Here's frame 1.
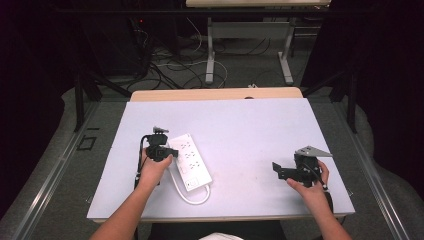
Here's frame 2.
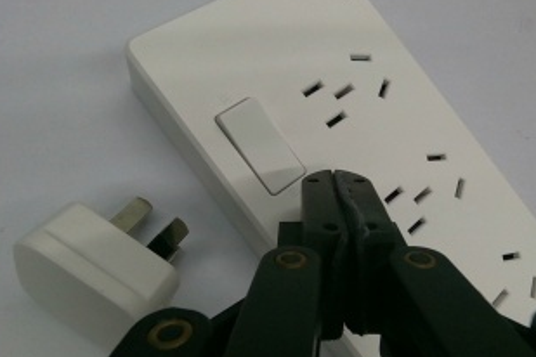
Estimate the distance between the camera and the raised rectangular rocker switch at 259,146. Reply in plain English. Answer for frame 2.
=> From the lens, the raised rectangular rocker switch at 259,146 is about 11.3 centimetres away.
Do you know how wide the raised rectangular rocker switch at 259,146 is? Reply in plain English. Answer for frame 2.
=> The raised rectangular rocker switch at 259,146 measures 1.4 centimetres across.
